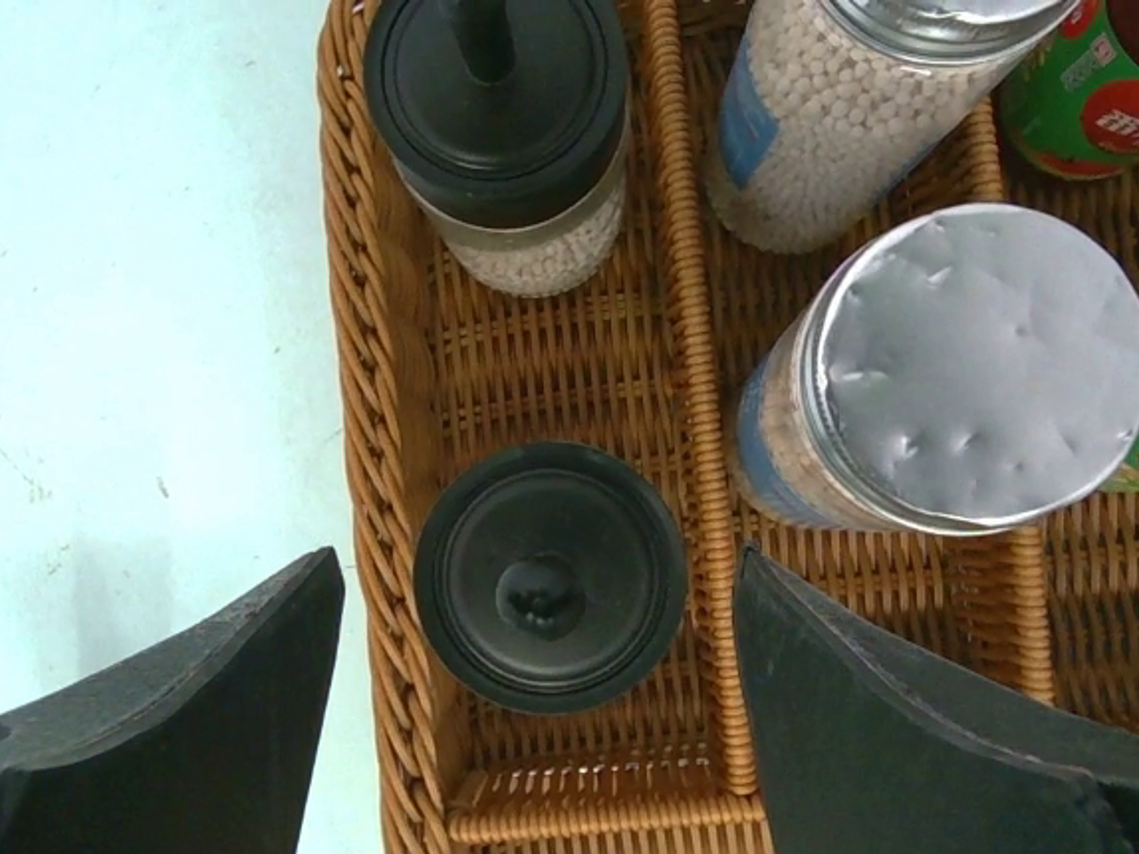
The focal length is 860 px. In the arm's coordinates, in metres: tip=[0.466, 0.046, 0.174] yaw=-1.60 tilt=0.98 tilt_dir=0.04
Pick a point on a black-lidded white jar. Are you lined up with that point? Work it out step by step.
Black-lidded white jar: at (497, 74)
Spot straight below the gripper: (547, 569)
Gap right in the image ~ -0.011 m
Gap up in the image ~ 0.110 m
Image right, in the arm's axes = (cos(yaw), sin(yaw)) = (cos(-1.60), sin(-1.60)) = (-0.029, -1.000)
Image up, in the arm's axes = (-sin(yaw), cos(yaw)) = (1.000, -0.029)
Move = gap right * image right + gap up * image up = -0.011 * (-0.029, -1.000) + 0.110 * (1.000, -0.029) = (0.110, 0.008) m
Goal = tip + move = (0.466, 0.046) + (0.110, 0.008) = (0.576, 0.054) m
Length of the move = sqrt(0.110**2 + 0.008**2) = 0.110 m
Lined up (within 0.02 m)? 0.110 >= 0.02, so no
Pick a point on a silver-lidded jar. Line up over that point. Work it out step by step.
Silver-lidded jar: at (953, 386)
Spot straight below the gripper: (547, 569)
Gap right in the image ~ 0.072 m
Gap up in the image ~ 0.032 m
Image right, in the arm's axes = (cos(yaw), sin(yaw)) = (cos(-1.60), sin(-1.60)) = (-0.029, -1.000)
Image up, in the arm's axes = (-sin(yaw), cos(yaw)) = (1.000, -0.029)
Move = gap right * image right + gap up * image up = 0.072 * (-0.029, -1.000) + 0.032 * (1.000, -0.029) = (0.030, -0.073) m
Goal = tip + move = (0.466, 0.046) + (0.030, -0.073) = (0.496, -0.027) m
Length of the move = sqrt(0.030**2 + (-0.073)**2) = 0.079 m
Lined up before the move (within 0.02 m)? 0.079 >= 0.02, so no
